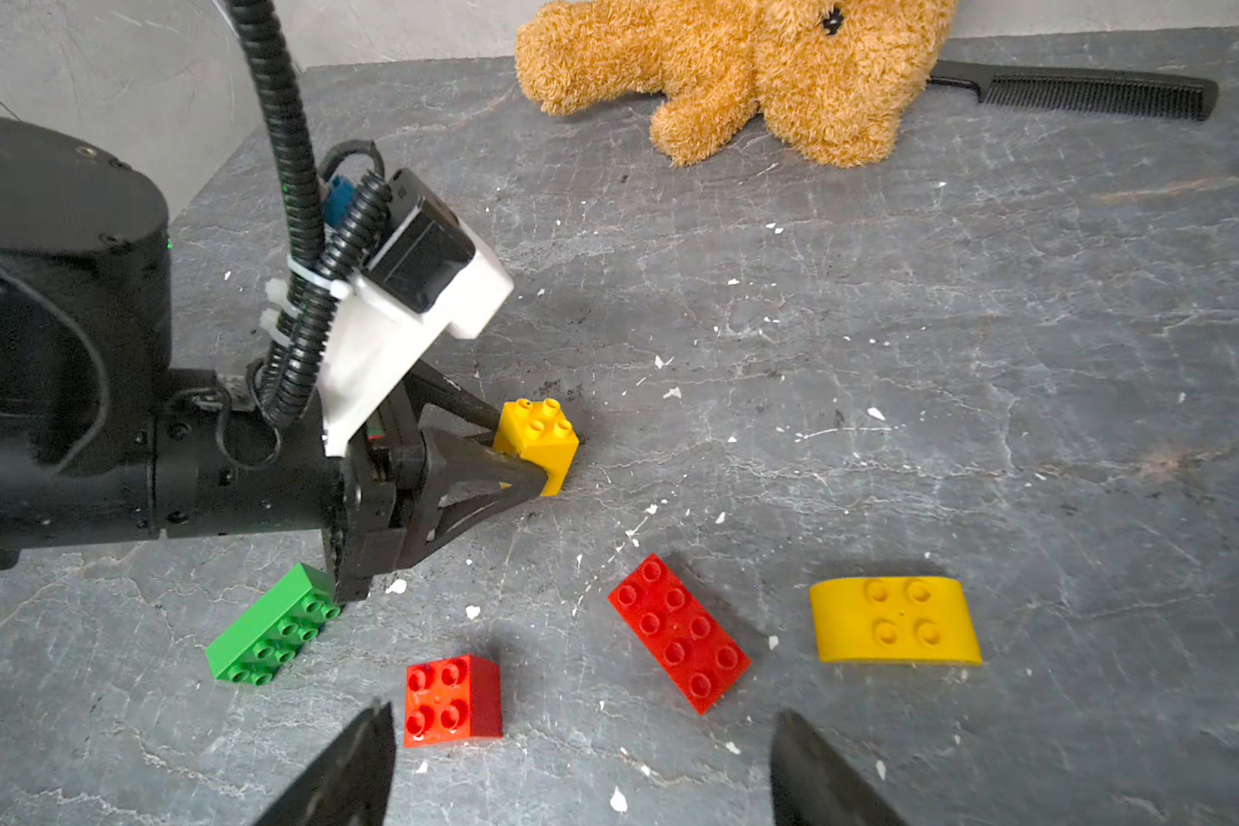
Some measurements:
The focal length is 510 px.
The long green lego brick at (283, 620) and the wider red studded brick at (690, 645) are 21 centimetres apart.
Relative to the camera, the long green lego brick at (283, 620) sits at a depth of 27 centimetres.
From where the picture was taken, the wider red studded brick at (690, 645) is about 23 centimetres away.
